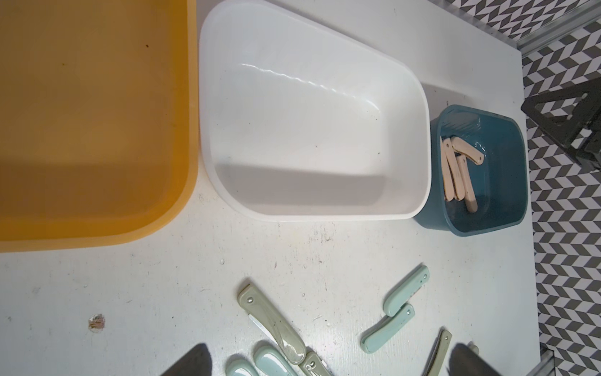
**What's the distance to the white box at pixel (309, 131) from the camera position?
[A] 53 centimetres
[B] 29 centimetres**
[B] 29 centimetres

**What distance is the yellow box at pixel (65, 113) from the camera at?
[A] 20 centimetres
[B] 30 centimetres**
[A] 20 centimetres

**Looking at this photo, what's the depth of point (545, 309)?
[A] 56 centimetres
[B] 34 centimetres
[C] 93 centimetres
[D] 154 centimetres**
[A] 56 centimetres

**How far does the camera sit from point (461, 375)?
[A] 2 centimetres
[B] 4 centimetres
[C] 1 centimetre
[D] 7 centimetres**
[D] 7 centimetres

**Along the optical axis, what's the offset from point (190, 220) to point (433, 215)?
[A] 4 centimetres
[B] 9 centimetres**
[B] 9 centimetres

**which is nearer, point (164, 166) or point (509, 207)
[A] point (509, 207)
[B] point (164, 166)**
[B] point (164, 166)

